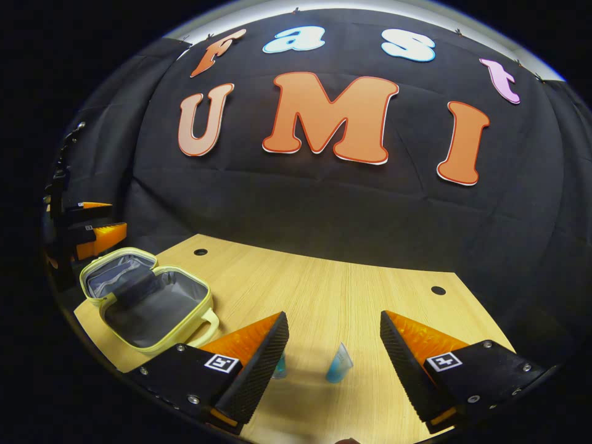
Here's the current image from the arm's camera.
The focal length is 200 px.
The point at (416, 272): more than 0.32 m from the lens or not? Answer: Yes.
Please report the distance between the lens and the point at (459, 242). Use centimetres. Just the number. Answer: 49.0
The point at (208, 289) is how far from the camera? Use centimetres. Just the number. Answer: 37.4
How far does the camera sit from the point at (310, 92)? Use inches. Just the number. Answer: 17.4
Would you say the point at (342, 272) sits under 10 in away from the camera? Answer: No.
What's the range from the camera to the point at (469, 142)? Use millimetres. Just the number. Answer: 357
